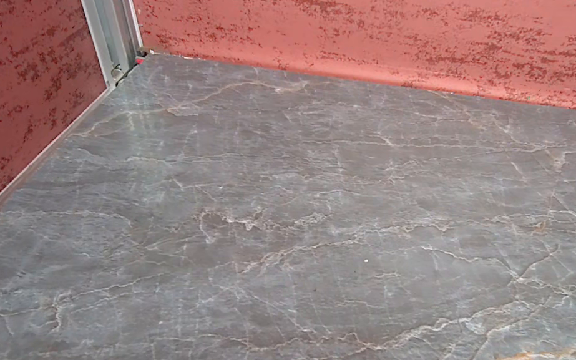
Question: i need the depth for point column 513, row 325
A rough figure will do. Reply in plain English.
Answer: The depth is 8 inches.

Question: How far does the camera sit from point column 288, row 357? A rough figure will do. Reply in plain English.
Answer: It's about 8 inches away.

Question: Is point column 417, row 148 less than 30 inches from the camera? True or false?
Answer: true

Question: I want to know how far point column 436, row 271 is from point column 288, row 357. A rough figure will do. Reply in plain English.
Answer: Roughly 4 inches in a straight line.

